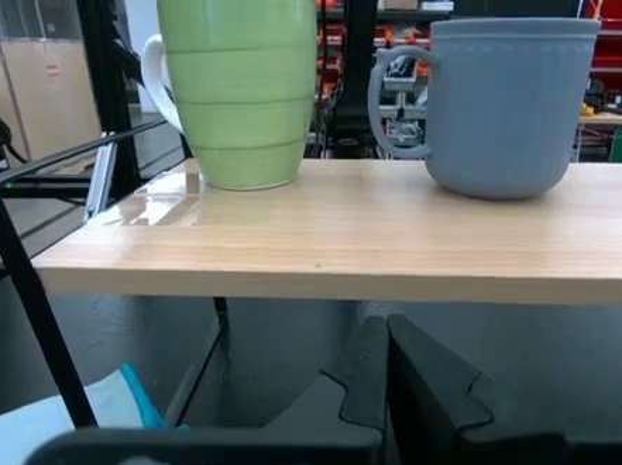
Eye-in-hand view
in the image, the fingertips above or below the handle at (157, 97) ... below
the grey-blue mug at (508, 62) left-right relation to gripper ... right
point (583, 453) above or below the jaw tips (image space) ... below
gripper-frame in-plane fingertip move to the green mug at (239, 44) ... left 62 mm, up 75 mm
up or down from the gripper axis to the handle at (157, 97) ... up
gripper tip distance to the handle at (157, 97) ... 269 mm
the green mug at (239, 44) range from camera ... 236 mm
